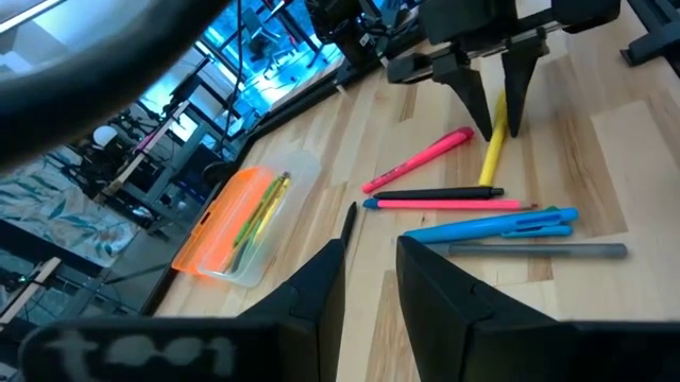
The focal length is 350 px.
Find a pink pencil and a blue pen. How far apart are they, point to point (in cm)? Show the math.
Pink pencil: pixel (457, 137), depth ≈ 34.8 cm
Blue pen: pixel (529, 224), depth ≈ 23.6 cm
Gap in the image plane ≈ 8.0 cm
Depth gap = 34.8 - 23.6 = 11.2 cm
Straight-line distance = √(gap in the image plane² + depth gap²) = √(8.0² + 11.2²) = 13.8 cm
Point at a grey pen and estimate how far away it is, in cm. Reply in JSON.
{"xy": [584, 250], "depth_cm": 20.7}
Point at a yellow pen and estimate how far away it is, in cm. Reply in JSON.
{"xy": [499, 146], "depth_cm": 31.2}
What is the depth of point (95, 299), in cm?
286.6
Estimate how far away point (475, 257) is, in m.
0.258
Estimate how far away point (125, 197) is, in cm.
339.1
